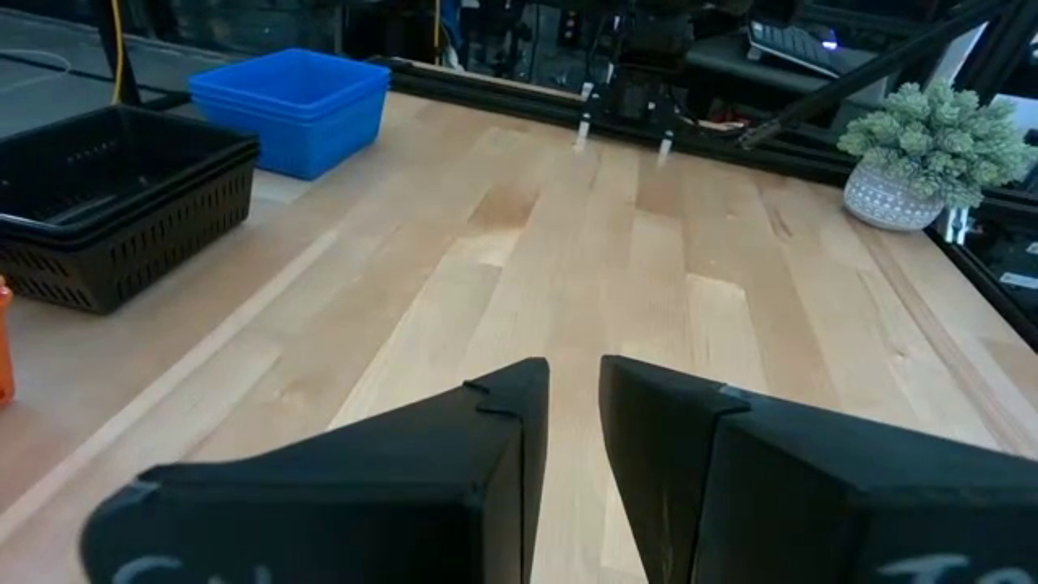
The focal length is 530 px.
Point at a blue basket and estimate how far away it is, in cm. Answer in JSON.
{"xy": [308, 80], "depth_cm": 54.3}
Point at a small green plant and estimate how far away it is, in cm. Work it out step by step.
Position in the image: (943, 143)
Opposite edges: (923, 196), (956, 93)
Span in the image = √((956 - 923)² + (196 - 93)²) = 108 px
Real span ≈ 10.0 cm
Distance = focal length · real span / span in the image = 530 · 10.0 / 108 = 49.1 cm
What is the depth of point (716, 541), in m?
0.062
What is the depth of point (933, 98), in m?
0.504
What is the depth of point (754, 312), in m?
0.414
